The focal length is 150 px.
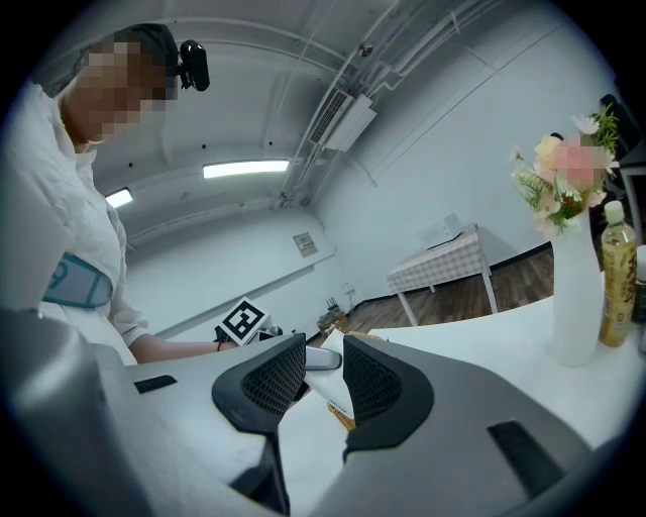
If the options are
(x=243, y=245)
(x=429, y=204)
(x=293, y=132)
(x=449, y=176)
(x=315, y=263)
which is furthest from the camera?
(x=315, y=263)

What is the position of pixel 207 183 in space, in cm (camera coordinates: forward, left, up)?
(200.9, 196.0, 125.4)

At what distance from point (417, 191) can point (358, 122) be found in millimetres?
1365

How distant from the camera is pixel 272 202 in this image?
10.336 feet

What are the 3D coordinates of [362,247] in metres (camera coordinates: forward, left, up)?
(3.049, -0.758, 0.221)

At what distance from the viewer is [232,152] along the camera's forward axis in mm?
1877

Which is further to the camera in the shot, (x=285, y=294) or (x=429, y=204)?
(x=285, y=294)

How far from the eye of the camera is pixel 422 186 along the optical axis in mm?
1885

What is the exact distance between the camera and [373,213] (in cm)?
263.0

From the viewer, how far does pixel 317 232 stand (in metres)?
3.682

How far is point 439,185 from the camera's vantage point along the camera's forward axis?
1702 millimetres

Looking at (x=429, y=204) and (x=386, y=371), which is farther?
(x=429, y=204)

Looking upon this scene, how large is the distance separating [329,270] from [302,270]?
66.5 cm

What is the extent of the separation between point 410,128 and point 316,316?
3.665m

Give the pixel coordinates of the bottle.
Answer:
(616, 273)

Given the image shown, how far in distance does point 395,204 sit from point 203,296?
3533mm

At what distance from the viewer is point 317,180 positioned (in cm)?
329.1

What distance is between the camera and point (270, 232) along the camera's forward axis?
10.152ft
